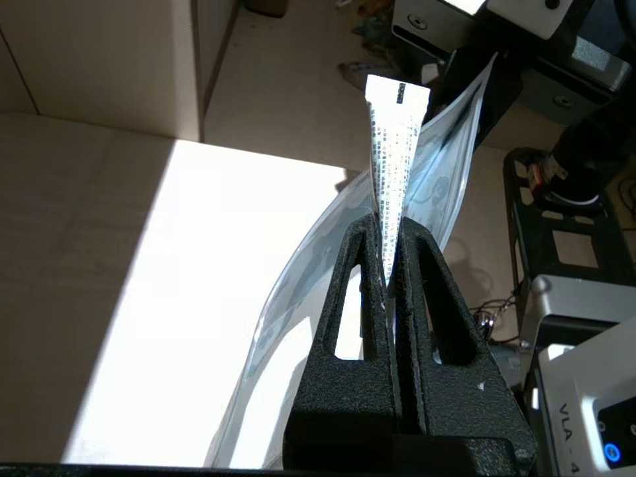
[request] What's the z-distance of the spot at <1, 340> from the camera? Measure in mm. Leave out the unit.
[reply] 264
[request] Let me know the depth of the spot at <252, 99>. Measure in mm. Leave out the unit.
[reply] 1560
[request] Kindly provide the distance between the spot at <605, 74> and the spot at <252, 99>. Measure in mm. Leave out the unit.
[reply] 1473
[request] What's the depth of the spot at <142, 167> in this frame? Measure in mm. Leave out the unit.
[reply] 351
[request] Find the real distance, not the image one, between the spot at <101, 270> and the spot at <587, 276>. Measure in mm. Leave out the unit.
[reply] 524
[request] Between the spot at <332, 30> and the spot at <101, 270>, which is at greater depth?
[reply] spot at <332, 30>
[request] Compared with the spot at <587, 276>, is the spot at <605, 74> closer to the camera?
[reply] yep
[request] how far is the spot at <332, 30> from the spot at <1, 340> in real life
Measure in mm. Leave out the unit.
[reply] 1927
